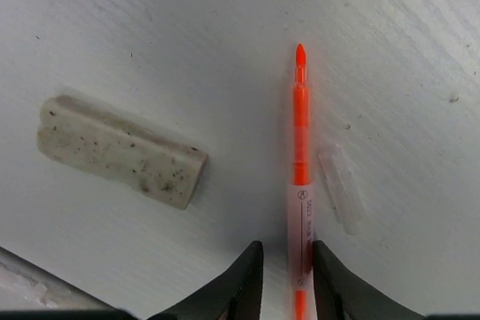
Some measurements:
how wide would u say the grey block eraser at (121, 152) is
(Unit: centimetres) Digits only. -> 2.2
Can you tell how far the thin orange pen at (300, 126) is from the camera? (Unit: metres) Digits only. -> 0.125
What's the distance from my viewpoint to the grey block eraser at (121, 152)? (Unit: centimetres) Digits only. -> 12.2
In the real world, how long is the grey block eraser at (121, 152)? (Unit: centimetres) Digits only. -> 5.4
